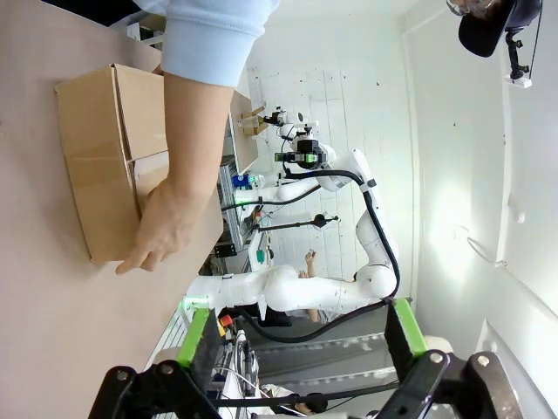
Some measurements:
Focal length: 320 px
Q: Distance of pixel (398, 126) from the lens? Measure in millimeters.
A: 3187 mm, roughly.
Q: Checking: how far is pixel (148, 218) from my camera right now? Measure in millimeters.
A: Roughly 346 mm from the viewpoint.
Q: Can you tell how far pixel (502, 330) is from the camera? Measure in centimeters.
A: Roughly 186.1 cm from the viewpoint.
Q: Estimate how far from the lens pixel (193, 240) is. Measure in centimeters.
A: Roughly 83.0 cm.
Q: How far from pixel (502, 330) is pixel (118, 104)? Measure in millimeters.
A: The distance is about 2630 mm.
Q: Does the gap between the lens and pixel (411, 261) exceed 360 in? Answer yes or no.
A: No.
